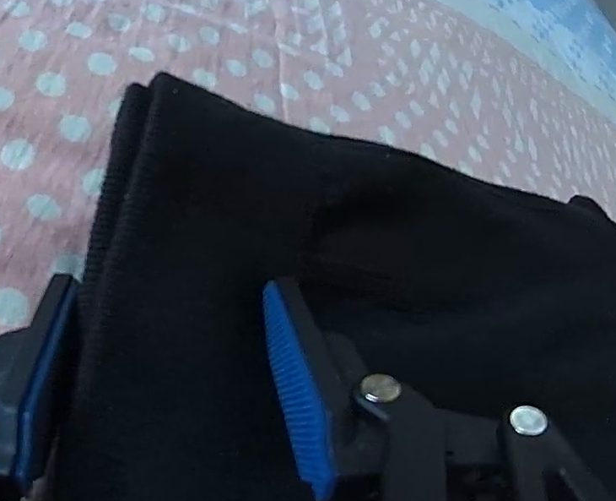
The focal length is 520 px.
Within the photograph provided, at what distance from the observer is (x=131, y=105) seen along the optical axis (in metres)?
0.124

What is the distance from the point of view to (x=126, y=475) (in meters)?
0.095

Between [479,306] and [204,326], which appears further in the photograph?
[479,306]

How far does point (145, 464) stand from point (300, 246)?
0.069m

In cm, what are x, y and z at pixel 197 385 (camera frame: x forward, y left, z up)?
(11.0, 2.3, -3.0)

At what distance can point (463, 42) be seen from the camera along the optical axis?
34.5 cm

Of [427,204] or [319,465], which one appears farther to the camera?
[427,204]

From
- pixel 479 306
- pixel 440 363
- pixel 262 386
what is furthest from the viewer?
pixel 479 306

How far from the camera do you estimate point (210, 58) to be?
18.6 centimetres

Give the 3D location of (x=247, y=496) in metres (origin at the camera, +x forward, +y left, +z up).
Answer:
(0.107, 0.010, -0.055)

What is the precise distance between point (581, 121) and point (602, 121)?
0.070 m

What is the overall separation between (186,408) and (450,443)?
0.187ft

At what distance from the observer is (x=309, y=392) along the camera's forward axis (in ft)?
0.288

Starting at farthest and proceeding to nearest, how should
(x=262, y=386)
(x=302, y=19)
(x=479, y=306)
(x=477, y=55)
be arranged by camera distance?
1. (x=477, y=55)
2. (x=302, y=19)
3. (x=479, y=306)
4. (x=262, y=386)

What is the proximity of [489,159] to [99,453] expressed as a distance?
0.785 feet

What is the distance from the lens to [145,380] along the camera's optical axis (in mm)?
104

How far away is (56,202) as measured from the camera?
0.123 metres

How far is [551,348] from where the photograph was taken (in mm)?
180

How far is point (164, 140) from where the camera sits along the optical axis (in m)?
0.122

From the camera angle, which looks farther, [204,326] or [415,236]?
[415,236]

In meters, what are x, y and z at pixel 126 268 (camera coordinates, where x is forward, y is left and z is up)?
(0.109, 0.039, -0.004)

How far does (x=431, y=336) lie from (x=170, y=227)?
8.3 cm

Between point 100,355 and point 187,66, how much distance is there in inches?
4.63
